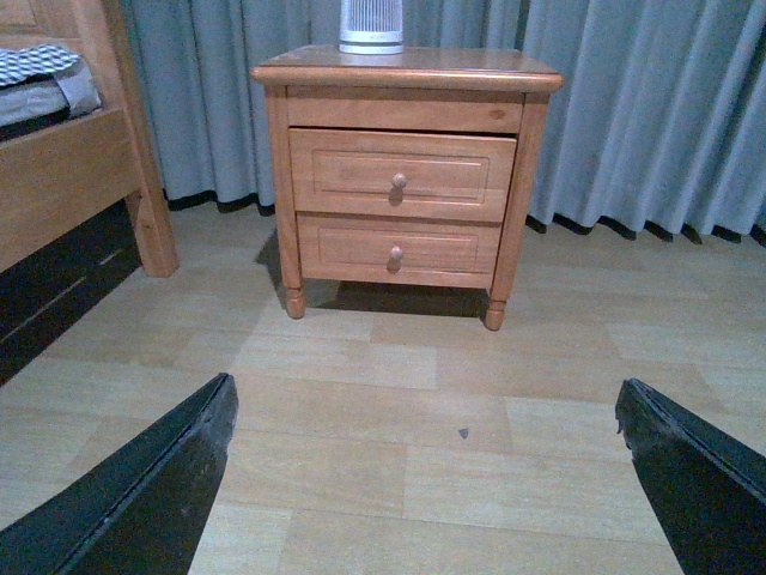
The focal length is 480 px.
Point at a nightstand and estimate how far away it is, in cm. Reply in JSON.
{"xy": [405, 152], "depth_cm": 78.5}
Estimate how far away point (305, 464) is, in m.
0.690
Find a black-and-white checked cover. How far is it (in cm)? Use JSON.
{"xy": [19, 65], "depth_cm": 74.9}
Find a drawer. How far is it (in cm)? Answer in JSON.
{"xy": [435, 176], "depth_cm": 79.9}
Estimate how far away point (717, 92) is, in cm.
108.4
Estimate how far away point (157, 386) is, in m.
0.825
